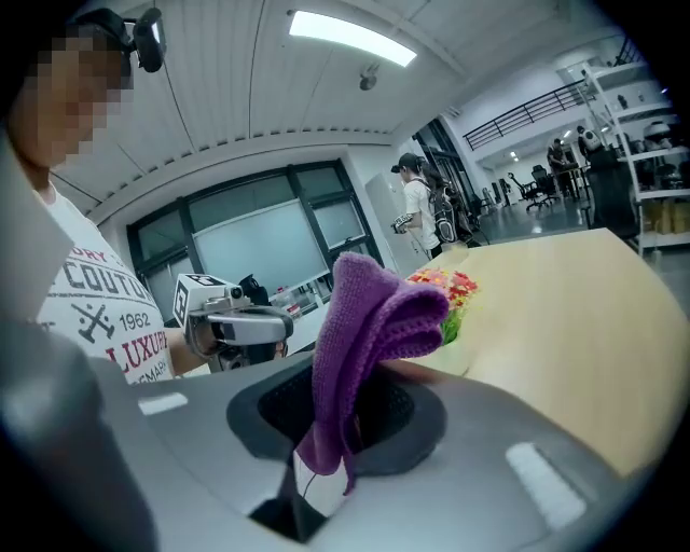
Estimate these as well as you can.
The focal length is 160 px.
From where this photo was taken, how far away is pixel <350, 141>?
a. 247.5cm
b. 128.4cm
a. 247.5cm
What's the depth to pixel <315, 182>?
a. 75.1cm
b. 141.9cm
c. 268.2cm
c. 268.2cm
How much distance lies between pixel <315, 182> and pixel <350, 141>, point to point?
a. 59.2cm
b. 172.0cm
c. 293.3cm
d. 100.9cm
d. 100.9cm
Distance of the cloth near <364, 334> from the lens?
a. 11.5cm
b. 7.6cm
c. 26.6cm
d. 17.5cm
b. 7.6cm
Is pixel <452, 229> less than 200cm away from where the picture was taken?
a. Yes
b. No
a. Yes
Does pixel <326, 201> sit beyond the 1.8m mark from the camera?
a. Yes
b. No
a. Yes
